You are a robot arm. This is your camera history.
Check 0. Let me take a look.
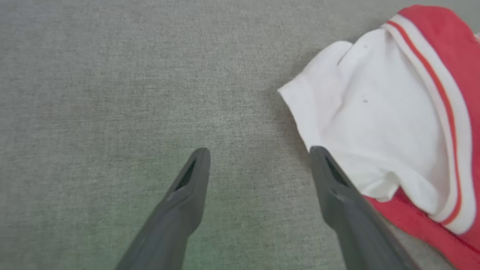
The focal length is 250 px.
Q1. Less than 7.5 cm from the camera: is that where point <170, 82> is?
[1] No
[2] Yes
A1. 1

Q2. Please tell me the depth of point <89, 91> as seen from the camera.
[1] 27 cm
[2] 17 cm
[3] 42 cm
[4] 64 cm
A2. 2

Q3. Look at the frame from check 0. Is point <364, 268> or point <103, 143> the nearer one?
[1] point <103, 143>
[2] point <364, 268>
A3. 2

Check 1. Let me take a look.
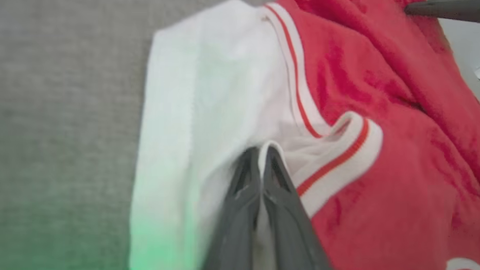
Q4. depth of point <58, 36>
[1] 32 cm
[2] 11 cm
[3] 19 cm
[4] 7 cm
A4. 2

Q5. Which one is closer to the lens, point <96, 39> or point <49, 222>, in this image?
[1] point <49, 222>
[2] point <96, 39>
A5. 1

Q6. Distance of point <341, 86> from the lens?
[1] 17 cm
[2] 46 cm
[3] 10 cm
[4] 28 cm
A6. 1

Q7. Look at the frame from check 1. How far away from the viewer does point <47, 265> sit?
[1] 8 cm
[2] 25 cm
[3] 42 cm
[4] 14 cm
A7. 1

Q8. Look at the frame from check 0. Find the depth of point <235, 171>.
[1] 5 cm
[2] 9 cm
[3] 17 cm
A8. 3

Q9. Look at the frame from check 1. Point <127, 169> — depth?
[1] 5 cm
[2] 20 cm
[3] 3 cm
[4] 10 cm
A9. 4

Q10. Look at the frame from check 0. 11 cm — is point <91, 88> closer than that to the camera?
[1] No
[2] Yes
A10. 1

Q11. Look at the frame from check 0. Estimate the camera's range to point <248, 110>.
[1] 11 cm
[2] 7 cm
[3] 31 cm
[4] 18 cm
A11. 4

